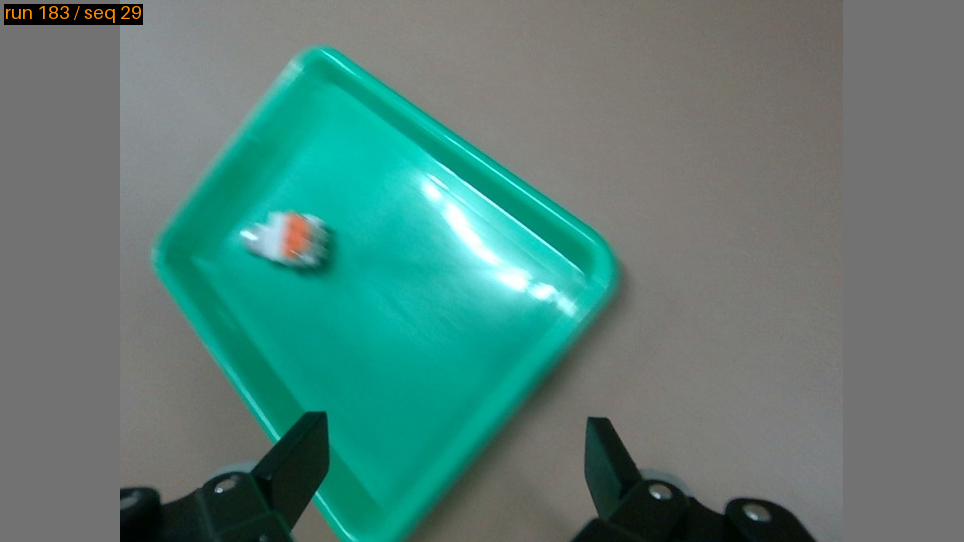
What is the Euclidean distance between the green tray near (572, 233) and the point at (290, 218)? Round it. 22 centimeters.
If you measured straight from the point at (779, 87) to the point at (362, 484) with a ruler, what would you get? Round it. 38 centimeters.
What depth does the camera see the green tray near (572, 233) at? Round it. 27 centimeters.
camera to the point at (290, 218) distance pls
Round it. 34 centimeters.
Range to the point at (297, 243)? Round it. 33 centimeters.
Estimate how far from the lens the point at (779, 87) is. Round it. 27 centimeters.
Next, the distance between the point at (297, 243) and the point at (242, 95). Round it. 21 centimeters.
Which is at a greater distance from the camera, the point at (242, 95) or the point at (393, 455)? The point at (242, 95).
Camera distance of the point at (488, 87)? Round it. 34 centimeters.
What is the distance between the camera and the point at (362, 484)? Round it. 30 centimeters.
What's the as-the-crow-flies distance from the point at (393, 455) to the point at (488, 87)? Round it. 28 centimeters.
